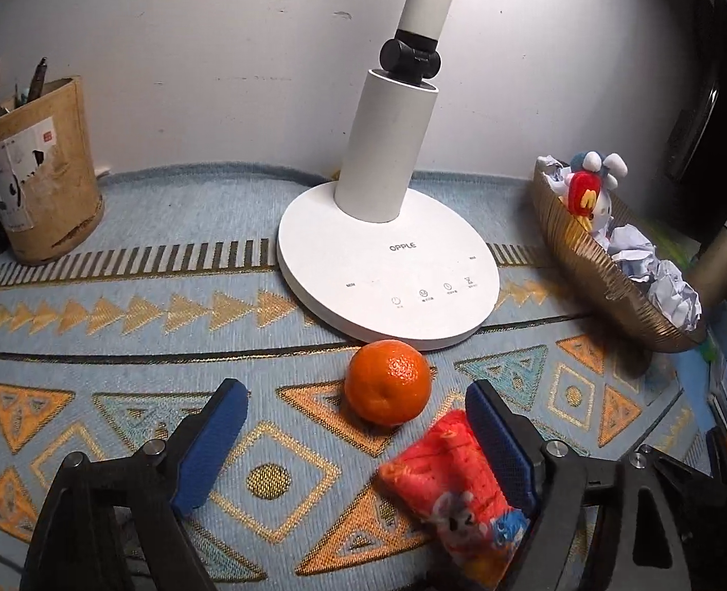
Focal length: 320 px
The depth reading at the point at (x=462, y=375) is 174 millimetres.
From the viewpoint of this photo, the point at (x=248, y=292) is 178 millimetres away.
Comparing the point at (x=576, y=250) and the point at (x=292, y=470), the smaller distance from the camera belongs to the point at (x=292, y=470).
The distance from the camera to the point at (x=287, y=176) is 258 millimetres.
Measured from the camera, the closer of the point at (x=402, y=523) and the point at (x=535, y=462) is the point at (x=535, y=462).
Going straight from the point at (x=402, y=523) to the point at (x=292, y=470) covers 55 millimetres.
